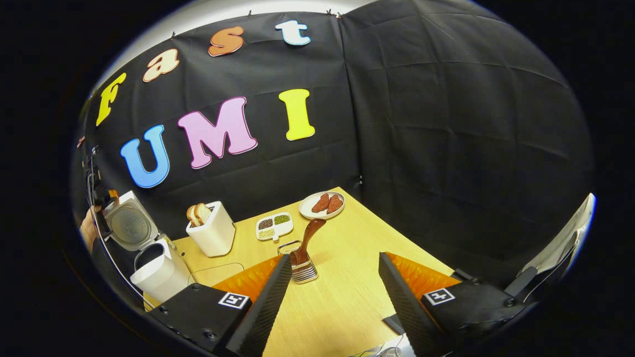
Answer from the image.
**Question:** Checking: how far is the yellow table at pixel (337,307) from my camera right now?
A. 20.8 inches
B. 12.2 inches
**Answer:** B. 12.2 inches

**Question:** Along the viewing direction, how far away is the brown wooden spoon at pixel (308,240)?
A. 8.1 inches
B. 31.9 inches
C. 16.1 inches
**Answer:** C. 16.1 inches

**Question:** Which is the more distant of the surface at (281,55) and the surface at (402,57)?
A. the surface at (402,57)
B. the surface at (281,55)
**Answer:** B. the surface at (281,55)

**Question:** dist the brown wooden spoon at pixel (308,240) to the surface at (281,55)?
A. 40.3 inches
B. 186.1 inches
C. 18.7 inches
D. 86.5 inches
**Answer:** A. 40.3 inches

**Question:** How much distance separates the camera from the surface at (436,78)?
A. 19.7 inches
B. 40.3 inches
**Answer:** A. 19.7 inches

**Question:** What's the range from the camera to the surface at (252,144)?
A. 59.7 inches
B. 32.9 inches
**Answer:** B. 32.9 inches

